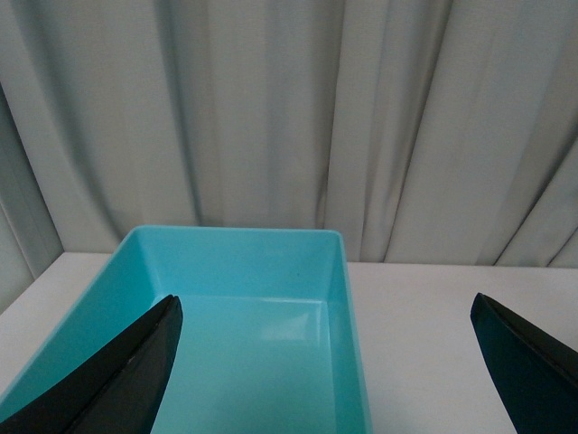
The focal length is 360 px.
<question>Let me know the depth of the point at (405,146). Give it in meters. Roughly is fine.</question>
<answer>approximately 0.43 m</answer>
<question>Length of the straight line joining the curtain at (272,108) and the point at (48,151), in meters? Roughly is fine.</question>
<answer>approximately 0.28 m</answer>
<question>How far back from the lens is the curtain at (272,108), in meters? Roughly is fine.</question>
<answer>approximately 0.40 m</answer>
